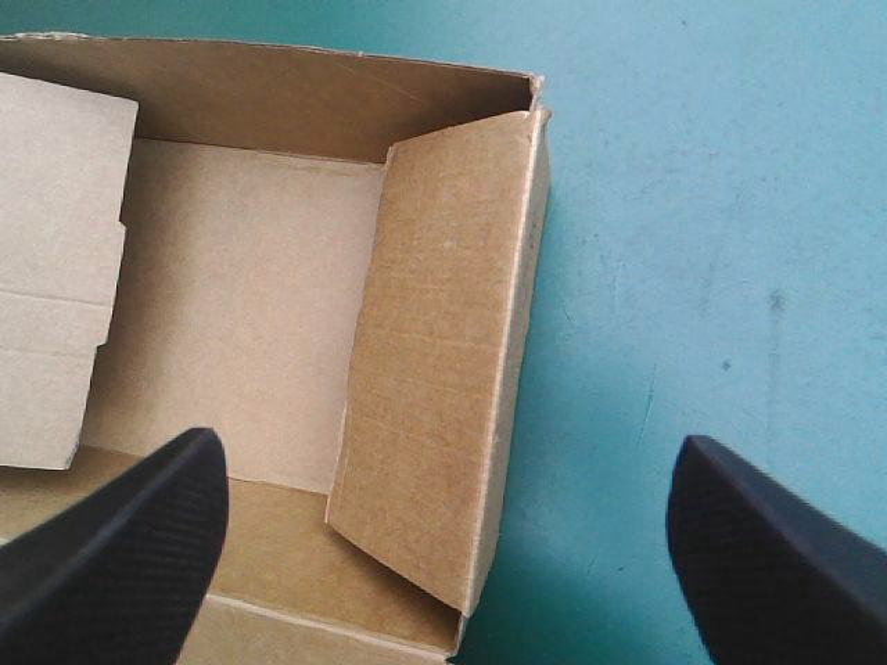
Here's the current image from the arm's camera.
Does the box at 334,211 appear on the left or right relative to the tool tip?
left
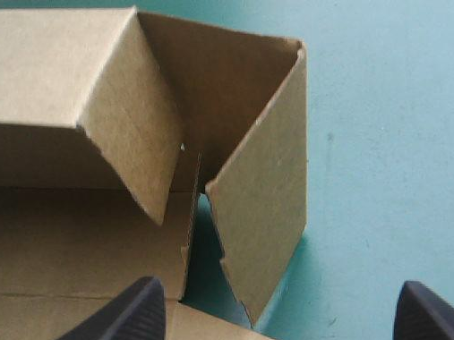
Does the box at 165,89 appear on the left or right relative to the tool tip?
left
